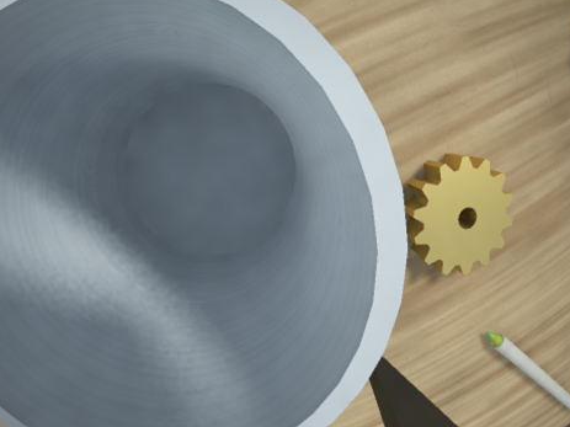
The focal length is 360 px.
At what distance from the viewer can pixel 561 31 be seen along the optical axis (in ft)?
0.378

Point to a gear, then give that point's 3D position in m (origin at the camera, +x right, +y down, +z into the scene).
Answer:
[446, 207], at (0.056, -0.003, 0.117)

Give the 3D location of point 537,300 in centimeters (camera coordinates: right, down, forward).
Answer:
(12.8, 4.2, 14.6)

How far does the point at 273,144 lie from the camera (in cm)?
11.8

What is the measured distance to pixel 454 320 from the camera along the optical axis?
0.473ft

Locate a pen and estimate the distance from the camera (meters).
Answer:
[532, 371], 0.148 meters

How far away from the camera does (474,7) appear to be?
113mm

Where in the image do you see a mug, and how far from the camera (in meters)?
(149, 214), 0.121 meters

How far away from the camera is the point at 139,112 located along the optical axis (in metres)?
0.108

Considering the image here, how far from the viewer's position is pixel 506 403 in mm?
162

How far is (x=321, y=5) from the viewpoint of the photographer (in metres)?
0.111

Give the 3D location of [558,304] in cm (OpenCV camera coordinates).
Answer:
(14.6, 4.6, 14.8)

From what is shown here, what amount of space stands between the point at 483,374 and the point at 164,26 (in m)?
0.197

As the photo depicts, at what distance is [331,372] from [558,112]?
159 millimetres

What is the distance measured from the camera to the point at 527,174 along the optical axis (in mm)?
130
